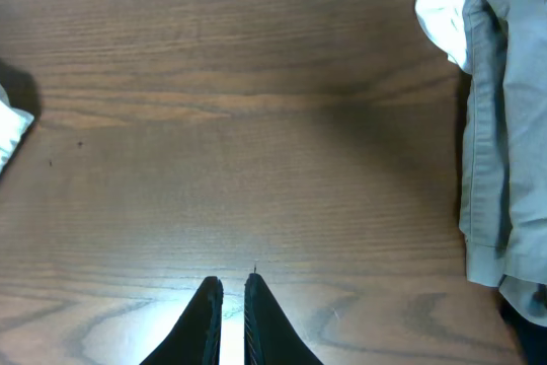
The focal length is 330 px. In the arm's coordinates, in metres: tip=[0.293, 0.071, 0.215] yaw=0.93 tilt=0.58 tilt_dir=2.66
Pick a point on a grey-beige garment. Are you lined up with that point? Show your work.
Grey-beige garment: pixel (510, 224)
Going straight down, the gripper lands at: (258, 251)
Error right in the image ≈ 0.207 m
Error up in the image ≈ 0.025 m
Image right, in the arm's axes = (cos(yaw), sin(yaw)) = (cos(0.93), sin(0.93)) = (0.598, 0.802)
Image up, in the arm's axes = (-sin(yaw), cos(yaw)) = (-0.802, 0.598)
Move = error right * image right + error up * image up = 0.207 * (0.598, 0.802) + 0.025 * (-0.802, 0.598) = (0.104, 0.181) m
New position = tip + move = (0.293, 0.071) + (0.104, 0.181) = (0.397, 0.252) m
Distance to move = sqrt(0.104^2 + 0.181^2) = 0.209 m
Lined up (within 0.02 m)? 0.209 >= 0.02, so no
